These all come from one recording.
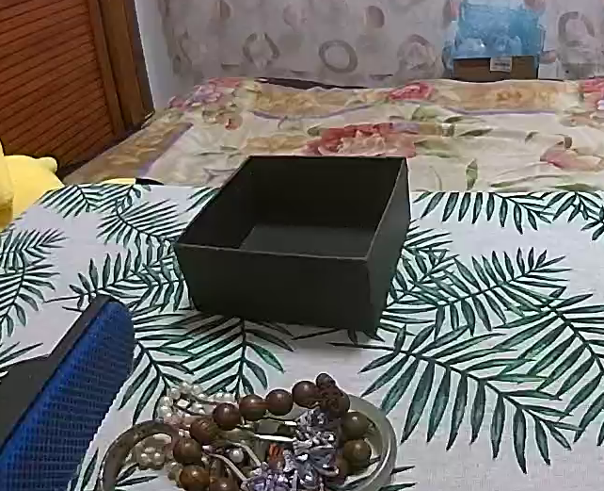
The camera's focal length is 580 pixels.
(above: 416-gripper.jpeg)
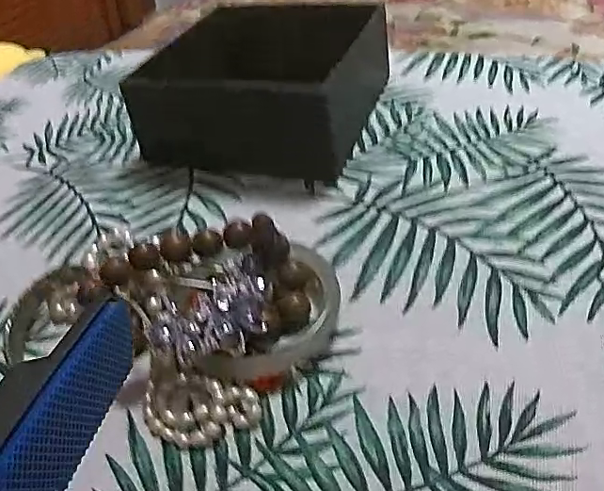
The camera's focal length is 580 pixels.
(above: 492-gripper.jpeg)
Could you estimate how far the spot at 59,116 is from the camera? It's about 428 mm away.
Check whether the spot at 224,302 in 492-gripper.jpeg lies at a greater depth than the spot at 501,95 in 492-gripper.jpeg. no
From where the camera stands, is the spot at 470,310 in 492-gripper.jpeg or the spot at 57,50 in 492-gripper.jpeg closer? That's the spot at 470,310 in 492-gripper.jpeg.
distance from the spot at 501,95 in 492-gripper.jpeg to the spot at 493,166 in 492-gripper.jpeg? They're about 83 mm apart.
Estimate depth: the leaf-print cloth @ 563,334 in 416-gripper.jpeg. Approximately 320 mm.
